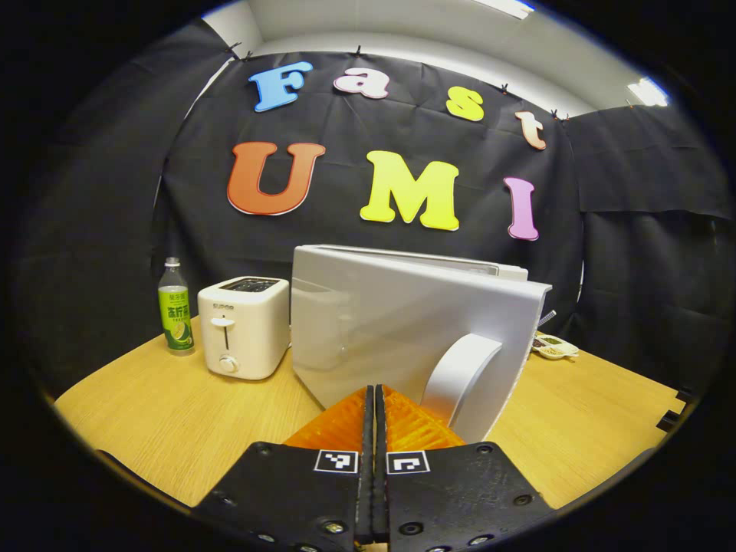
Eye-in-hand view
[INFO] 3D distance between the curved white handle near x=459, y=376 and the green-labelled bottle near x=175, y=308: 44.9 cm.
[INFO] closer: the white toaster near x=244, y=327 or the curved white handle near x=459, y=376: The curved white handle.
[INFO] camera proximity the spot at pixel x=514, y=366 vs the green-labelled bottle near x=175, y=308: The spot at pixel x=514, y=366.
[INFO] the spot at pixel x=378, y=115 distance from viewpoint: 71.6 cm.
